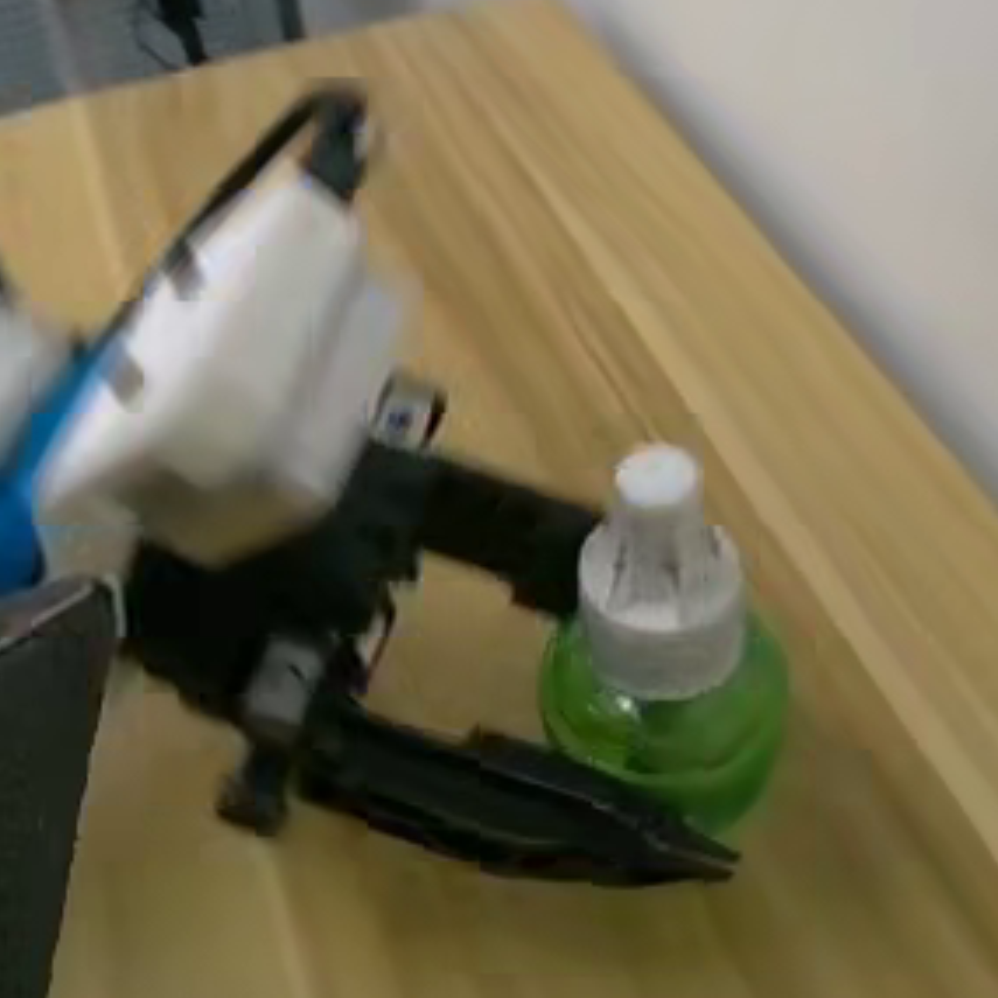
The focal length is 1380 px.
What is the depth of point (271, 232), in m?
0.195
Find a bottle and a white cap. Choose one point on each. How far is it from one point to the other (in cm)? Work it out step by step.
Bottle: at (670, 681), depth ≈ 26.2 cm
White cap: at (663, 576), depth ≈ 25.3 cm
Gap in the image plane ≈ 2.1 cm
Depth gap = 26.2 - 25.3 = 0.9 cm
Straight-line distance = sqrt(gap in the image plane^2 + depth gap^2) = sqrt(2.1^2 + 0.9^2) = 2.3 cm
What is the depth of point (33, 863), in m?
0.083
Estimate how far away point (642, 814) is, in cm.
25.7
